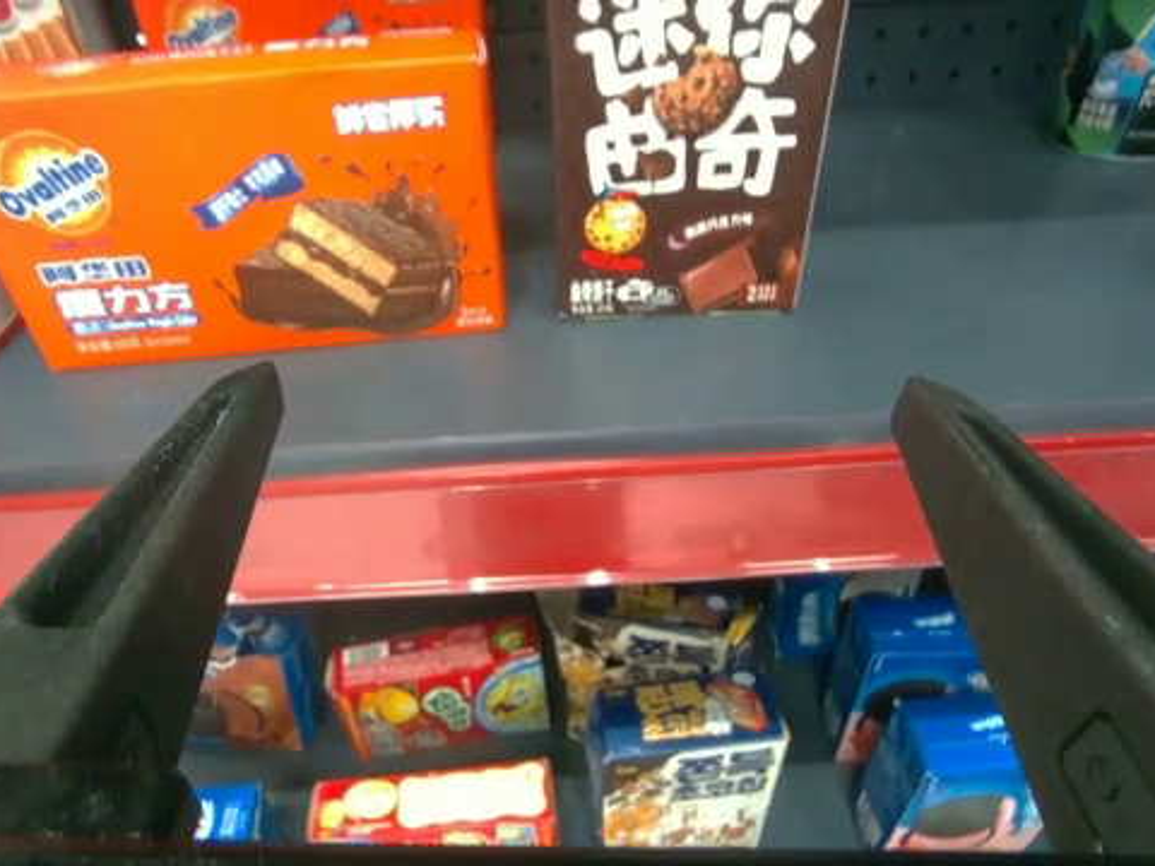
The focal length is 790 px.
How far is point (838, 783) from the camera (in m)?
0.540
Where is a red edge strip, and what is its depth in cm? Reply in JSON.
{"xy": [554, 525], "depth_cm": 23.8}
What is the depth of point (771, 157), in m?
0.249
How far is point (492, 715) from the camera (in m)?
0.566
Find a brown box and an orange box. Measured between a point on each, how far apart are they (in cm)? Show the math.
Brown box: at (686, 87), depth ≈ 23.6 cm
Orange box: at (227, 200), depth ≈ 24.7 cm
Gap across the image ≈ 14.6 cm
Depth gap = 24.7 − 23.6 = 1.1 cm
Distance = √(gap across the image² + depth gap²) = √(14.6² + 1.1²) = 14.6 cm
